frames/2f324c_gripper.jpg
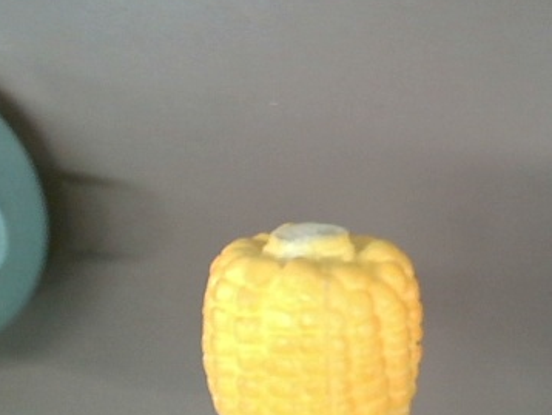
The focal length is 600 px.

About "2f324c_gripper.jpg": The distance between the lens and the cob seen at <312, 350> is 11.9 centimetres.
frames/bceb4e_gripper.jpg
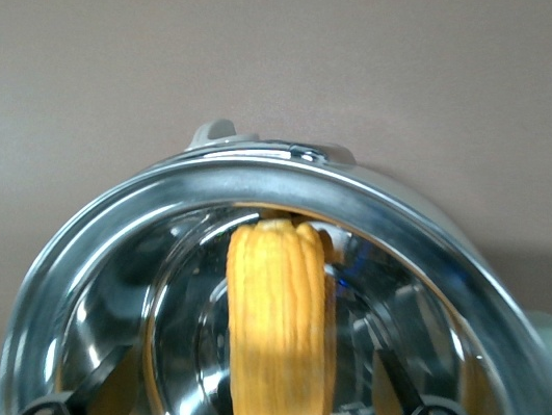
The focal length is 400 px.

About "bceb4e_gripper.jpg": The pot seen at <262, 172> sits 14.6 centimetres from the camera.
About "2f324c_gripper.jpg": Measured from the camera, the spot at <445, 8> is 42.7 centimetres away.
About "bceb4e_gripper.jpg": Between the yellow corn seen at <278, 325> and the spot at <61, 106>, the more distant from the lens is the spot at <61, 106>.
